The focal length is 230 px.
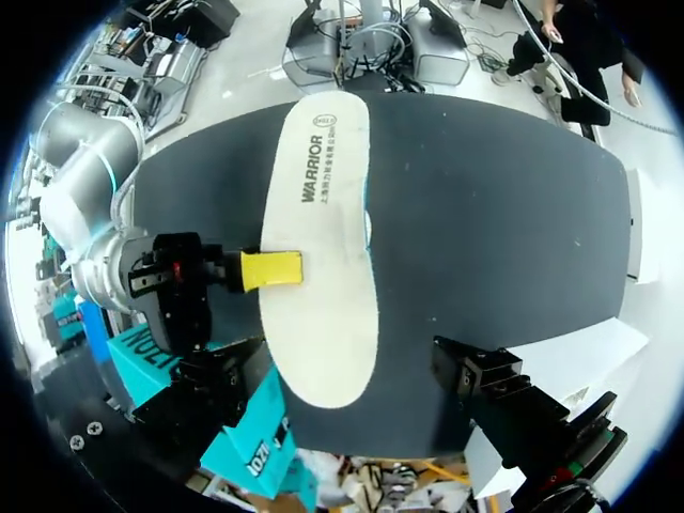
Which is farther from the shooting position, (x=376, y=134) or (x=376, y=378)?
(x=376, y=378)

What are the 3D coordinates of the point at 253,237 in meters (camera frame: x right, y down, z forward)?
(-0.139, -0.037, 0.311)

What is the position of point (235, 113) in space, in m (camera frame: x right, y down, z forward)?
(-0.677, -0.895, 1.014)

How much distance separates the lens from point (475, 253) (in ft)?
0.870

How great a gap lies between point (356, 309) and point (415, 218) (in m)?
0.172

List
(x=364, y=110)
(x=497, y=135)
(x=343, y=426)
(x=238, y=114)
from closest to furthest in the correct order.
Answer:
(x=364, y=110) → (x=497, y=135) → (x=343, y=426) → (x=238, y=114)

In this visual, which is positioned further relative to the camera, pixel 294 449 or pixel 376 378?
pixel 294 449

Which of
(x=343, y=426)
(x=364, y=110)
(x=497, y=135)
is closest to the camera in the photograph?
(x=364, y=110)

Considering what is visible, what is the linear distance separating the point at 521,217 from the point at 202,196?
0.500 metres

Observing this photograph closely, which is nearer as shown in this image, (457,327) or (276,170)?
(276,170)

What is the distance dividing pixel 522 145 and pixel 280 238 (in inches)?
13.70

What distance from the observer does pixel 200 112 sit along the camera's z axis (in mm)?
1049

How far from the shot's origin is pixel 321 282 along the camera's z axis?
0.481 ft

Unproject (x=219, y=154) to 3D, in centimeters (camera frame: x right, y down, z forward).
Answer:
(-21.4, -18.0, 30.0)

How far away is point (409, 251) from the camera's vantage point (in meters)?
0.280

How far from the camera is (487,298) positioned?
0.271 m

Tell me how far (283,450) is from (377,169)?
1.724 feet

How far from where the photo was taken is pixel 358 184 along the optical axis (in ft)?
0.451

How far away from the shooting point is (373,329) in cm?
14.3

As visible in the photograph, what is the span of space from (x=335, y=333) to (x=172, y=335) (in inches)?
5.37

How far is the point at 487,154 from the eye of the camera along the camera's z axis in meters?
0.239

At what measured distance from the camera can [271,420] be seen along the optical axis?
0.303 meters

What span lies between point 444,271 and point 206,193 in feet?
1.271
